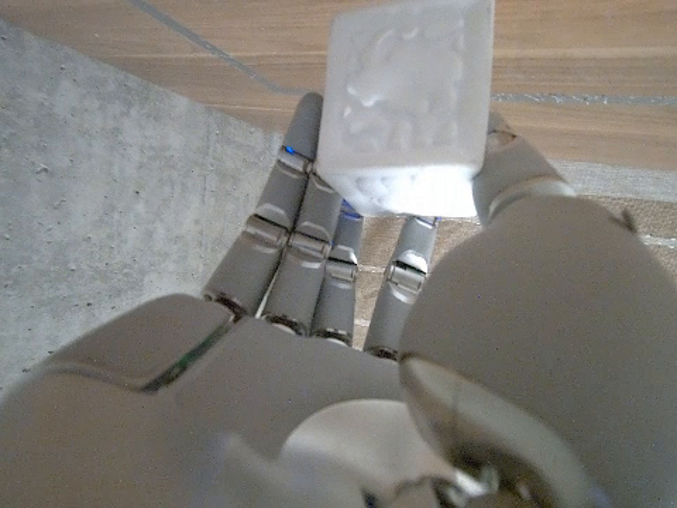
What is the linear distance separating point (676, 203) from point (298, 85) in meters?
0.54

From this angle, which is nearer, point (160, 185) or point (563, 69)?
point (563, 69)

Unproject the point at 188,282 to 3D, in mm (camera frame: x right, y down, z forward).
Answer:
(-282, 52, 624)

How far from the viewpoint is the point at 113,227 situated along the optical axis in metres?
0.49

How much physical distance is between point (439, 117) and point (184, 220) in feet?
1.92

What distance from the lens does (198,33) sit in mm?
291

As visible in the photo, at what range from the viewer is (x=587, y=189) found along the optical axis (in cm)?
45.9

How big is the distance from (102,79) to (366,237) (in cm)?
45.4

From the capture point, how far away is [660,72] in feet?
0.65

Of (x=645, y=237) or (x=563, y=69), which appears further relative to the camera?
(x=645, y=237)

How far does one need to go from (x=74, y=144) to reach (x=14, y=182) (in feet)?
0.24

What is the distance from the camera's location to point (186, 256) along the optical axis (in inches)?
24.02

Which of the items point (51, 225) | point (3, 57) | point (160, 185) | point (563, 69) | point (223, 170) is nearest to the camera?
point (563, 69)

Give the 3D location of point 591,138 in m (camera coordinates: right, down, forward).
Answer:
(0.301, -0.126, 0.350)

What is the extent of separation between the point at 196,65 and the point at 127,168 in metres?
0.21

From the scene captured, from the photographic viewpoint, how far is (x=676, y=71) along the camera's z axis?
0.19m

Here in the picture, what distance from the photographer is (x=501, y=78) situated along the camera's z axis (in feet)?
0.83

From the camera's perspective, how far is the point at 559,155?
0.45 metres

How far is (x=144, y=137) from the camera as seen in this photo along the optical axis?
0.51m

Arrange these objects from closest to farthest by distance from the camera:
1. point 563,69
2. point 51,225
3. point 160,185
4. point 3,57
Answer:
point 563,69
point 3,57
point 51,225
point 160,185

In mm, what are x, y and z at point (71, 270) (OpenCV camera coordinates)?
(-359, 21, 458)

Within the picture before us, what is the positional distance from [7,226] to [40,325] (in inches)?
4.81

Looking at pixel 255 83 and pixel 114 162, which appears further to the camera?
pixel 114 162
